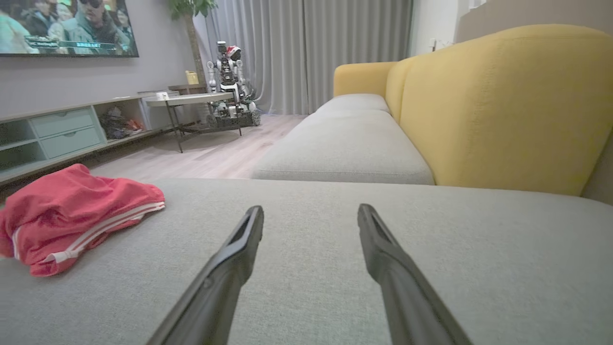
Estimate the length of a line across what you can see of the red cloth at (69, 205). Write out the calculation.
Actual size: about 12.6 cm
Opposite edges: (49, 174), (95, 246)
Size in pixels = sqrt((95 - 49)^2 + (246 - 174)^2) = 85 px
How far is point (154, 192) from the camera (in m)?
0.432
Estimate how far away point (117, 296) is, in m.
0.263
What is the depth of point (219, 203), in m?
0.432
